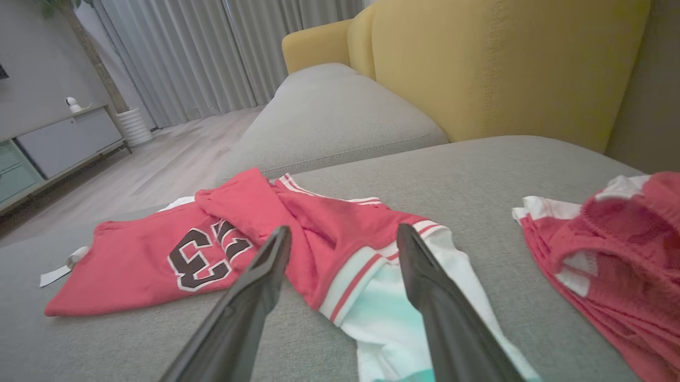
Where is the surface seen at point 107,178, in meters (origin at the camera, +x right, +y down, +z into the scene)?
(-1.851, -0.273, 2.025)

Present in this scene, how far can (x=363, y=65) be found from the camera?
1610 millimetres

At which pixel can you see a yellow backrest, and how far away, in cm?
(478, 69), 47.6 cm

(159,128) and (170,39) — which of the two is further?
(159,128)

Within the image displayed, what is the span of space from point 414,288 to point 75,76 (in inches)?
147.15

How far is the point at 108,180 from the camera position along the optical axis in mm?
1969

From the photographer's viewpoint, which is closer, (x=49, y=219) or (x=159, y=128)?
(x=49, y=219)

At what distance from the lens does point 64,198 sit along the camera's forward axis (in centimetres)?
182.1

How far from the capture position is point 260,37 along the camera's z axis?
3.063 meters

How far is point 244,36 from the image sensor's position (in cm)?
304.7

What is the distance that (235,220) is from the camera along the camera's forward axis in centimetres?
24.1

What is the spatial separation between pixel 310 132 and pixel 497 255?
0.522m

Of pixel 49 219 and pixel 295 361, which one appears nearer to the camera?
pixel 295 361

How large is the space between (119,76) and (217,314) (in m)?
4.184

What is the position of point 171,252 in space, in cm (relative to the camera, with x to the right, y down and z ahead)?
(-16.2, 3.9, 25.0)

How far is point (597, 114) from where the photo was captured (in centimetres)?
48.4

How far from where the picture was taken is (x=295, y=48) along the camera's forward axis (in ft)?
7.852

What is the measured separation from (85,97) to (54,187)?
1023mm
